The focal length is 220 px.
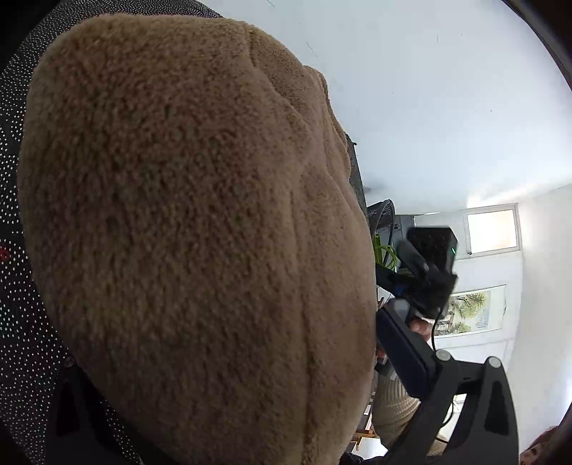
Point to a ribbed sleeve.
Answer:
(393, 411)

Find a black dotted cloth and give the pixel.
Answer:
(17, 293)

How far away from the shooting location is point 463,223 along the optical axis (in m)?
2.002

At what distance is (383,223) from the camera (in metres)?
1.211

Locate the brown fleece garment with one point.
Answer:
(200, 229)
